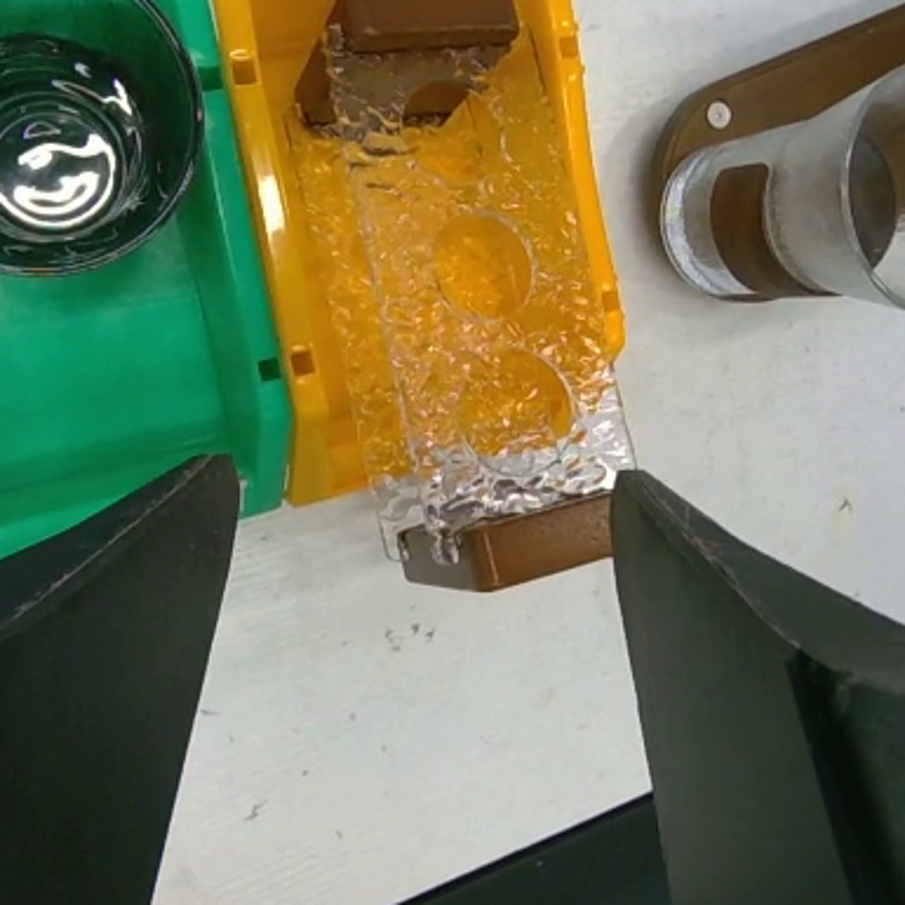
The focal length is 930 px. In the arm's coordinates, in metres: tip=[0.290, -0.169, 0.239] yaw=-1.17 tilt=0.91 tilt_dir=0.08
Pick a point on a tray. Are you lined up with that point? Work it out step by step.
Tray: pixel (3, 403)
Spot straight below the gripper: (260, 415)
Gap right in the picture ≈ -0.078 m
Gap up in the picture ≈ 0.000 m
Picture right, in the arm's axes = (cos(yaw), sin(yaw)) = (cos(-1.17), sin(-1.17)) = (0.390, -0.921)
Picture up, in the arm's axes = (-sin(yaw), cos(yaw)) = (0.921, 0.390)
Move = gap right × picture right + gap up × picture up = -0.078 × (0.390, -0.921) + 0.000 × (0.921, 0.390) = (-0.030, 0.072) m
New position = tip + move = (0.290, -0.169) + (-0.030, 0.072) = (0.260, -0.097) m
Distance to move = √((-0.030)² + 0.072²) = 0.078 m
Lined up (within 0.02 m)? 0.078 ≥ 0.02, so no
